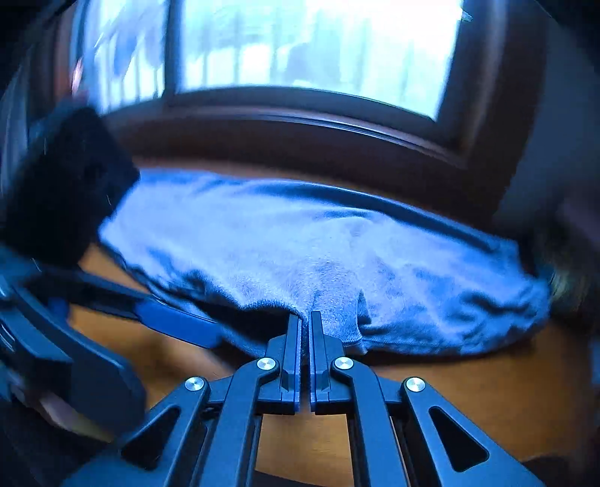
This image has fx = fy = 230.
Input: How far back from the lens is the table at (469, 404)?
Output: 14.1 centimetres
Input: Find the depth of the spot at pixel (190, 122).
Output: 39.3 centimetres
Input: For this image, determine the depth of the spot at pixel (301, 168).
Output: 40.9 centimetres
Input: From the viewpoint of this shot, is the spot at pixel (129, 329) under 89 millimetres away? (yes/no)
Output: No
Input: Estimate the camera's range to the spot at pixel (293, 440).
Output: 12.8 centimetres
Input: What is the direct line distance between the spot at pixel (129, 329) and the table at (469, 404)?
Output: 33.4 centimetres
